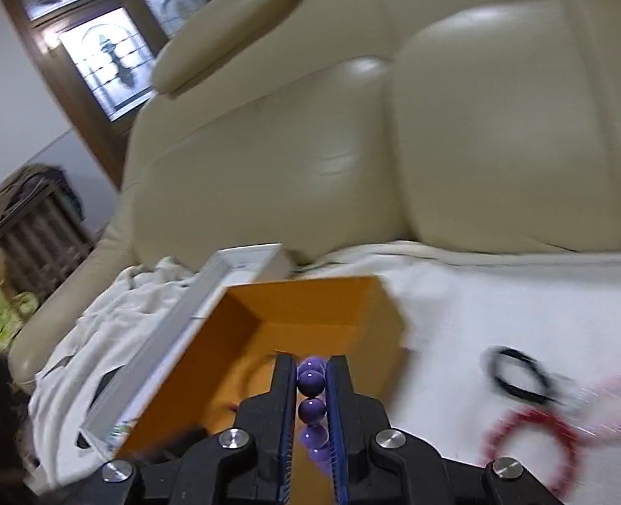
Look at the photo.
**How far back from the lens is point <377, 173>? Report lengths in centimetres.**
45.0 centimetres

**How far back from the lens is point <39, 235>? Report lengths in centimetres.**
169.6 centimetres

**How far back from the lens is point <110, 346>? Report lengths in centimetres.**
59.9 centimetres

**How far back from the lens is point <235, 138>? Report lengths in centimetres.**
61.3 centimetres

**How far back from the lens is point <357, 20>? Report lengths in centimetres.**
49.5 centimetres

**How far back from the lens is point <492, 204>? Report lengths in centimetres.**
33.2 centimetres

